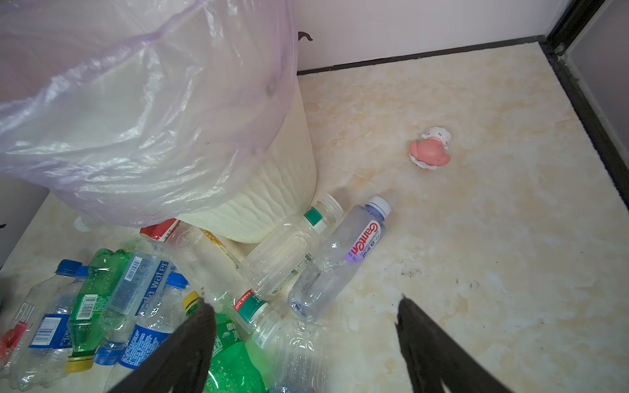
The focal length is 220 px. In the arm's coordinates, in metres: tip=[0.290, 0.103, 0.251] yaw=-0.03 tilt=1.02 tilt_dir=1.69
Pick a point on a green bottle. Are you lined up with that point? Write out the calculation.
Green bottle: pixel (108, 265)
Where the gripper would land, going straight down: (350, 325)
Gap right in the picture ≈ -0.385 m
Gap up in the picture ≈ 0.077 m
Picture right, in the arm's axes = (cos(yaw), sin(yaw)) = (cos(-0.03), sin(-0.03)) = (1.000, -0.030)
Picture up, in the arm's axes = (-sin(yaw), cos(yaw)) = (0.030, 1.000)
Move = gap right × picture right + gap up × picture up = -0.385 × (1.000, -0.030) + 0.077 × (0.030, 1.000) = (-0.383, 0.089) m
Goal = tip + move = (0.290, 0.103) + (-0.383, 0.089) = (-0.093, 0.192) m
Length of the move = √((-0.383)² + 0.089²) = 0.393 m
Lined up (within 0.02 m)? 0.393 ≥ 0.02, so no
